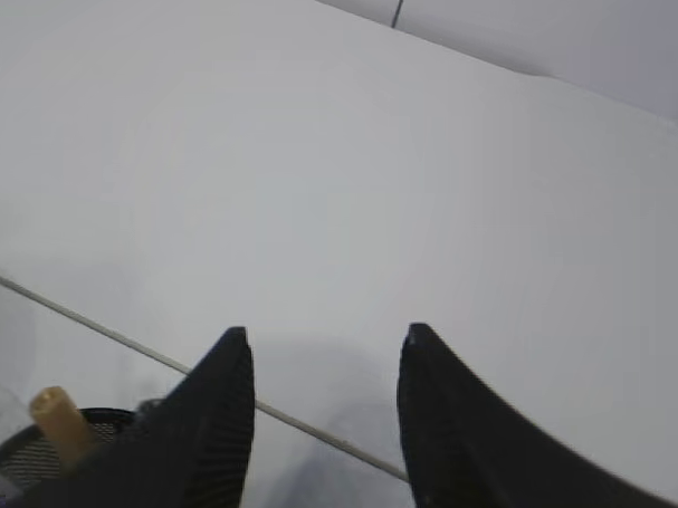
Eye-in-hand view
<question>How far are the gripper fingertips from the pen holder at 26,453, in cm? Round it.</question>
<answer>Approximately 14cm</answer>
